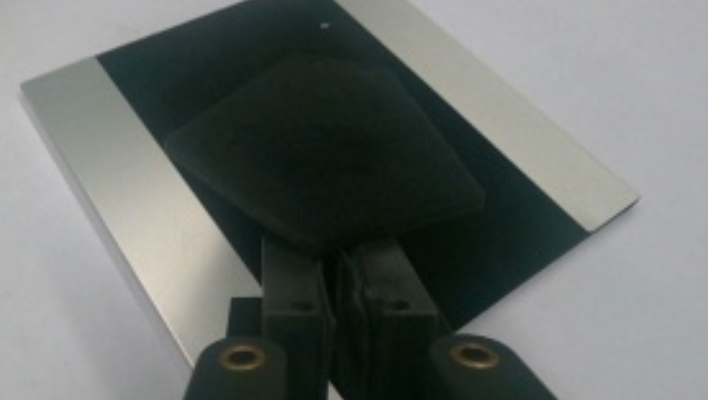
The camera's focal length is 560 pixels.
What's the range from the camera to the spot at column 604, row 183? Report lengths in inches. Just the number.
8.4
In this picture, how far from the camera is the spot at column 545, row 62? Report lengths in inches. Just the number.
9.7
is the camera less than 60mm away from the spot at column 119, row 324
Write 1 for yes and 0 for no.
0
